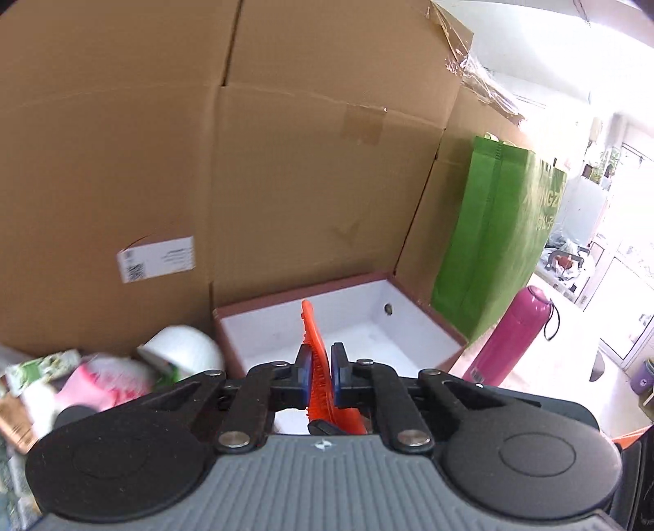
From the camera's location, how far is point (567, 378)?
483 mm

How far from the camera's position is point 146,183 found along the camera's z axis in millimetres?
228

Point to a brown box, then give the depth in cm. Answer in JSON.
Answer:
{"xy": [444, 325], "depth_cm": 41.2}

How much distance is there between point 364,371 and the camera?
0.101 m

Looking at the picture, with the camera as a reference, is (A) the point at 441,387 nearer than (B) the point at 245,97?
Yes

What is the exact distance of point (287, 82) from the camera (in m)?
0.240

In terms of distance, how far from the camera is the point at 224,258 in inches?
12.86

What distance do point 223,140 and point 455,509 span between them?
287 mm

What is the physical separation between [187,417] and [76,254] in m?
0.257

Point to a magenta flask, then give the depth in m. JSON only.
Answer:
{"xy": [511, 339], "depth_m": 0.366}

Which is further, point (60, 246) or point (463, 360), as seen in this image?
point (463, 360)

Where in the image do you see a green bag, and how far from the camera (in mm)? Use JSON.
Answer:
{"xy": [499, 241], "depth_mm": 418}

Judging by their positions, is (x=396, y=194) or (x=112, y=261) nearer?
(x=112, y=261)

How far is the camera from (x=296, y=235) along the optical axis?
36.7 cm

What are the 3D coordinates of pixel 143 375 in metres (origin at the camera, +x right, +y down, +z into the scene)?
(-0.214, 0.120, 0.305)

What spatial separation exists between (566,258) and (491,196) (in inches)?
37.60

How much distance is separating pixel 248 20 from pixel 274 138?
0.122 m

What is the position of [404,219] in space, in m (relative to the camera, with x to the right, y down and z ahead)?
(0.136, -0.091, 0.478)

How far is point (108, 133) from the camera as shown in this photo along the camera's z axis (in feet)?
0.594

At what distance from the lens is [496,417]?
0.058m
